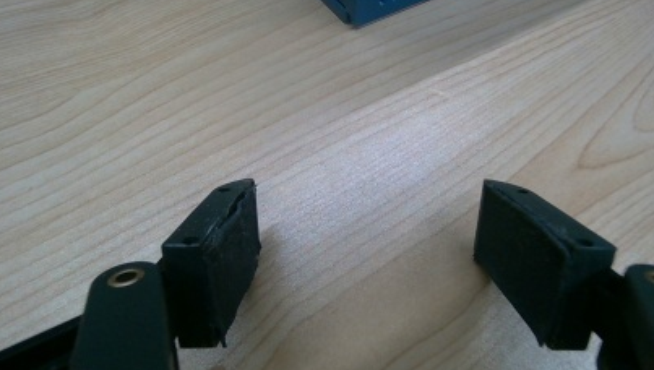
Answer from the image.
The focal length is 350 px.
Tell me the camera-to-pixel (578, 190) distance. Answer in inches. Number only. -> 4.5
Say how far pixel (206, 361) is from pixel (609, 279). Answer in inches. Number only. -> 3.6
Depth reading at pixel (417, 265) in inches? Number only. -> 4.1
